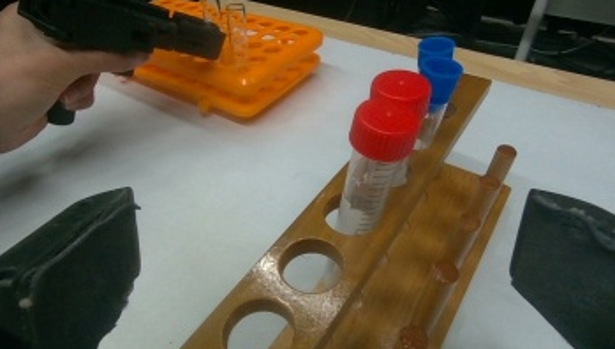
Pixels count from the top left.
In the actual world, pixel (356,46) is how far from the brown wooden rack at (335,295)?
39.0 cm.

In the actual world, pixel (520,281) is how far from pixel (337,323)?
6.0 cm.

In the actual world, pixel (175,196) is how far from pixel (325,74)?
21.5 cm.

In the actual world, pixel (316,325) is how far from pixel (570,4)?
174.4 cm.

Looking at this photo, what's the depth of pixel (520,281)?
8.6 cm.

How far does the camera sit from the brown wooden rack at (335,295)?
12.7 cm.

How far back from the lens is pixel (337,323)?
12.6 cm.

